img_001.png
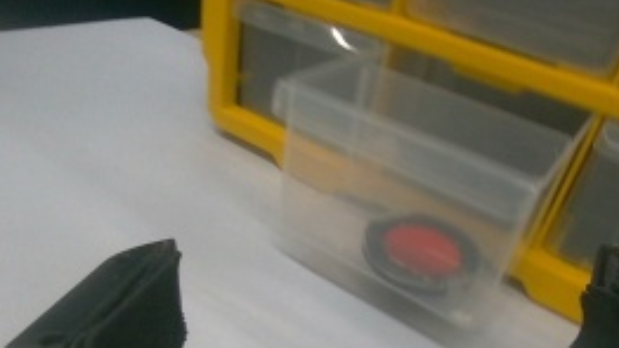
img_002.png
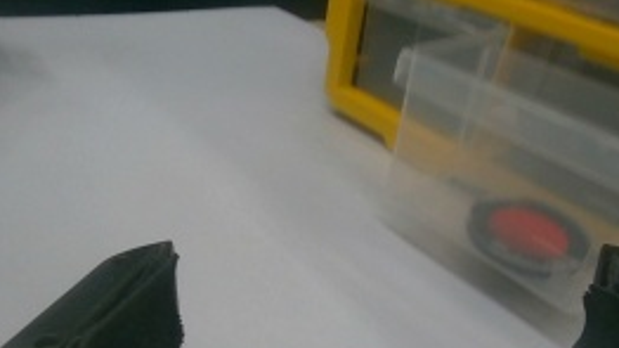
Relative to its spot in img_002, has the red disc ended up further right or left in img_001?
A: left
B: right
A
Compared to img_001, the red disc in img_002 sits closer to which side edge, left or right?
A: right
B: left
A
